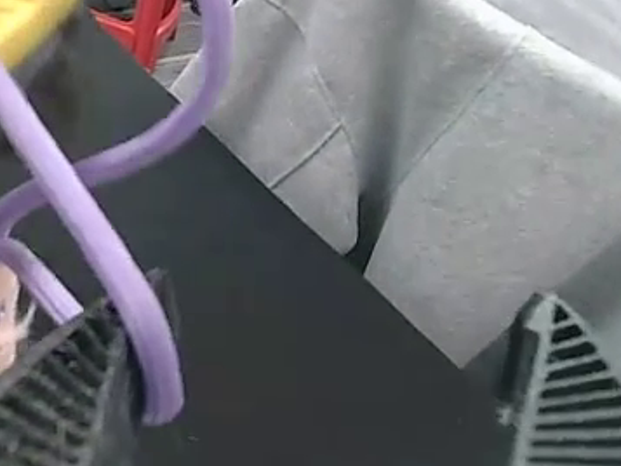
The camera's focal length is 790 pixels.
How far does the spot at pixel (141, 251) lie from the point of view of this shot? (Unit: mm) Around 567mm
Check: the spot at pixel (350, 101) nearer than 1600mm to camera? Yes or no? Yes
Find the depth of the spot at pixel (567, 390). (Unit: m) Around 0.114m
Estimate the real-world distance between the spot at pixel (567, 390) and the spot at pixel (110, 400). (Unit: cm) Around 6.2cm
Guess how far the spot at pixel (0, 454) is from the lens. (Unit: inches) Around 3.6in
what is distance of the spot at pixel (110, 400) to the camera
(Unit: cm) Around 10.5cm
